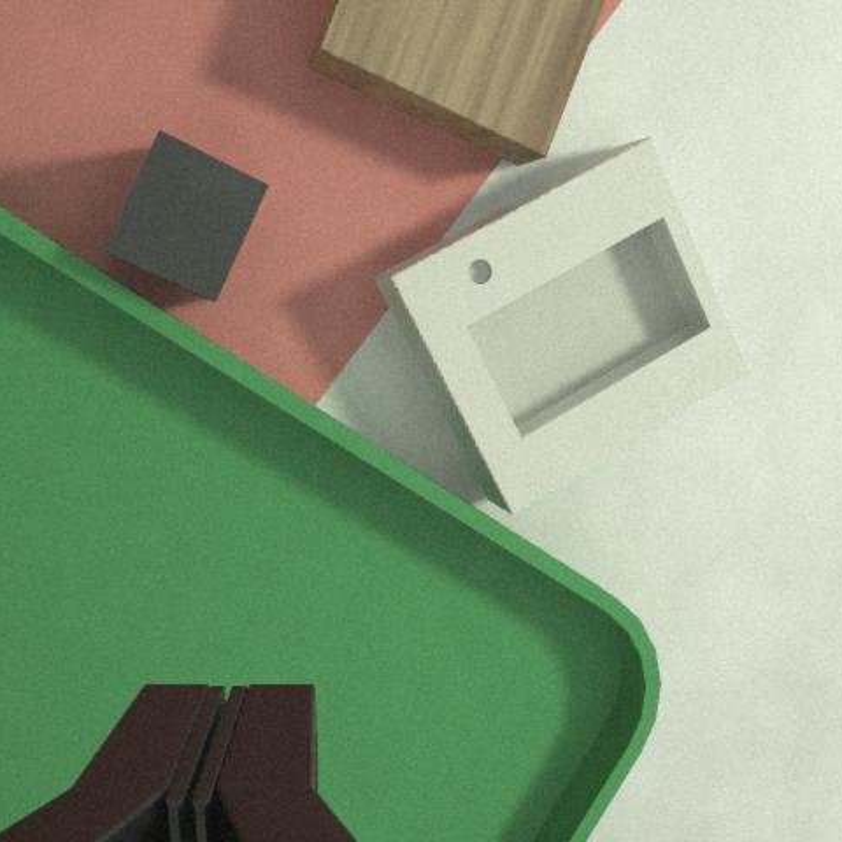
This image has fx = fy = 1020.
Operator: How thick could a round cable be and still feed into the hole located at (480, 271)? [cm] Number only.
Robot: 0.9
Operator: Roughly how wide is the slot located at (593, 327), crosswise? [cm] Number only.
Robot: 4.6
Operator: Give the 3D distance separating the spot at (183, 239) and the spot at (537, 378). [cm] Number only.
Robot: 14.1
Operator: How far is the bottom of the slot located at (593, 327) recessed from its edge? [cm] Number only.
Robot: 1.6
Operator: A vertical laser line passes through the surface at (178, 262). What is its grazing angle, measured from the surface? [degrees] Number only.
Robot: 90
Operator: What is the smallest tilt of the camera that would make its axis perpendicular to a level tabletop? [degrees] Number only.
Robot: 16
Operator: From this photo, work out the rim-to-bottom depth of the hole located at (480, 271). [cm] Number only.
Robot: 0.4
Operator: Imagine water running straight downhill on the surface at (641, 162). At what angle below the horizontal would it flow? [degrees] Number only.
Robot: 0
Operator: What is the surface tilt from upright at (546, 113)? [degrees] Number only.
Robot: 90
